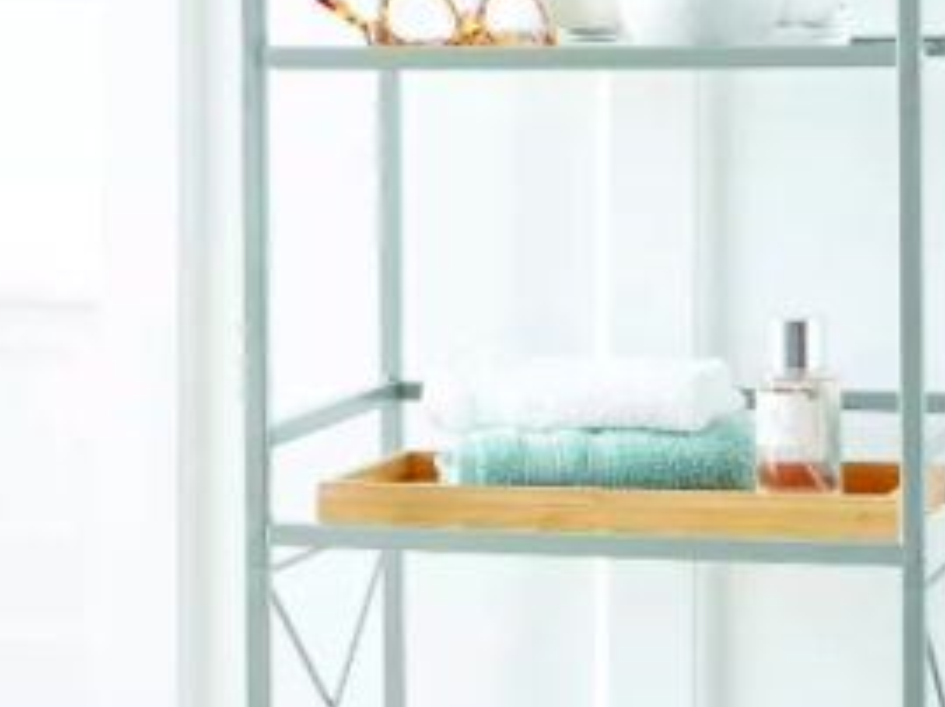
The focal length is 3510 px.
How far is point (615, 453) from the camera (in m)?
2.152
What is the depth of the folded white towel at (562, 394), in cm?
217.6
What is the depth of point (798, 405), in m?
2.135
